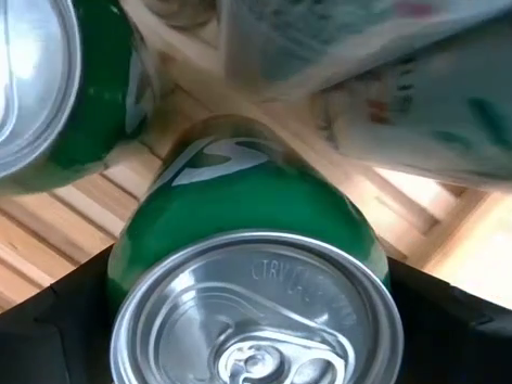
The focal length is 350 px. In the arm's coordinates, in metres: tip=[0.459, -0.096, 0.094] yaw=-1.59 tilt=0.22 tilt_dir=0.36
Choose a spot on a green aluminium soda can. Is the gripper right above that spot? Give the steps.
Green aluminium soda can: pixel (247, 269)
Where the gripper would land: (246, 253)
Gap right in the picture ≈ 0.000 m
Gap up in the picture ≈ 0.011 m, after correcting for the viewing angle (in raw pixels, the point is below the landing spot)
Picture right, in the arm's axes = (cos(yaw), sin(yaw)) = (cos(-1.59), sin(-1.59)) = (-0.019, -1.000)
Picture up, in the arm's axes = (-sin(yaw), cos(yaw)) = (1.000, -0.019)
Move = gap right × picture right + gap up × picture up = 0.000 × (-0.019, -1.000) + 0.011 × (1.000, -0.019) = (0.011, 0.000) m
New position = tip + move = (0.459, -0.096) + (0.011, 0.000) = (0.470, -0.096) m
Length of the move = √(0.011² + 0.000²) = 0.011 m
Lined up (within 0.02 m)? 0.011 < 0.02, so yes
